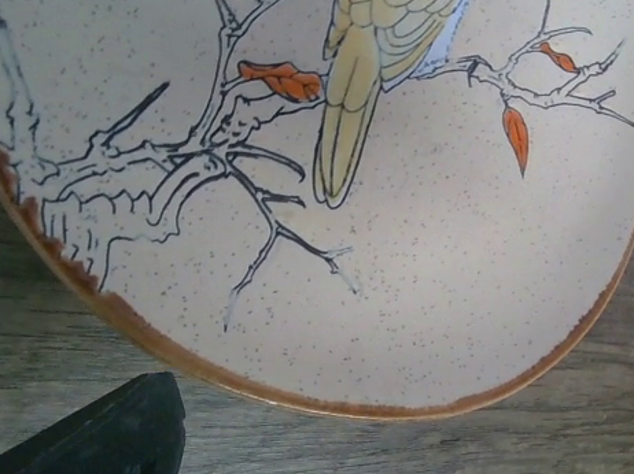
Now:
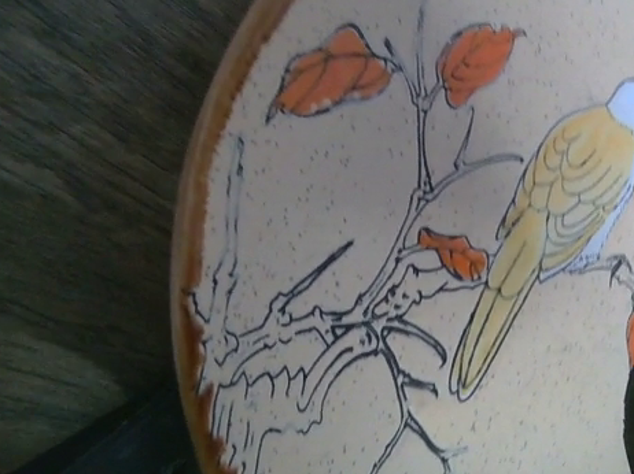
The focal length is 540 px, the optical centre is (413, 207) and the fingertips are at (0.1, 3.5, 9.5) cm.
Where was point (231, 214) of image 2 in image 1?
[8, 62]
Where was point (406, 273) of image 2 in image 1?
[237, 103]
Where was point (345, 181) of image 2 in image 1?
[140, 30]
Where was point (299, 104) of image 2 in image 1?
out of view
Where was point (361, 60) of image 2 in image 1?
out of view
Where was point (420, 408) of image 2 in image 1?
[289, 218]
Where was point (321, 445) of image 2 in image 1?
[184, 252]
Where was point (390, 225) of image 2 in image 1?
[204, 63]
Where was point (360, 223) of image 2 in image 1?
[171, 65]
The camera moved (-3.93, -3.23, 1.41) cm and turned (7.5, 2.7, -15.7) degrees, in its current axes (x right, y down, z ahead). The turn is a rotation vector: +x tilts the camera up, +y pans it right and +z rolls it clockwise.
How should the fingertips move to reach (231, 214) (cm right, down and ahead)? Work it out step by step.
Match in image 1: (8, 62)
Lens distortion: small
Without the rotation = (8, 62) rotated by (-7.5, -2.7, 15.7) degrees = (30, 25)
Disparity in x = 30 - 231 = -201 px
Pixels from centre = 30 - 413 = -383 px
Depth = (focal length · move right - pixels from centre · move ahead) / disparity = (540 · (-3.93) - (-383) · 1.41) / (-201) = (-2122.2 - (-540.03)) / (-201) = -1582.17 / (-201) = 7.9 cm
Right of the camera = (x - centre x) · depth / focal length = (231 - 413) · 7.9 / 540 = -2.7 cm
Down from the camera = (y - centre y) · depth / focal length = (214 - 207) · 7.9 / 540 = 0.1 cm
Offset = (right, down, depth) - fingertips = (-2.7, 0.1, 7.9) - (0.1, 3.5, 9.5) = (-2.8, -3.4, -1.6) cm
Between the fingers? no
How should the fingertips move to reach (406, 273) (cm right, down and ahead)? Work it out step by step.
Match in image 1: (237, 103)
Lens distortion: small
Without the rotation = (237, 103) rotated by (-7.5, -2.7, 15.7) degrees = (238, 126)
Disparity in x = 238 - 406 = -168 px
Pixels from centre = 238 - 413 = -175 px
Depth = (focal length · move right - pixels from centre · move ahead) / disparity = (540 · (-3.93) - (-175) · 1.41) / (-168) = (-2122.2 - (-246.75)) / (-168) = -1875.45 / (-168) = 11.2 cm
Right of the camera = (x - centre x) · depth / focal length = (406 - 413) · 11.2 / 540 = -0.1 cm
Down from the camera = (y - centre y) · depth / focal length = (273 - 207) · 11.2 / 540 = 1.4 cm
Offset = (right, down, depth) - fingertips = (-0.1, 1.4, 11.2) - (0.1, 3.5, 9.5) = (-0.2, -2.1, 1.7) cm
Between the fingers? no
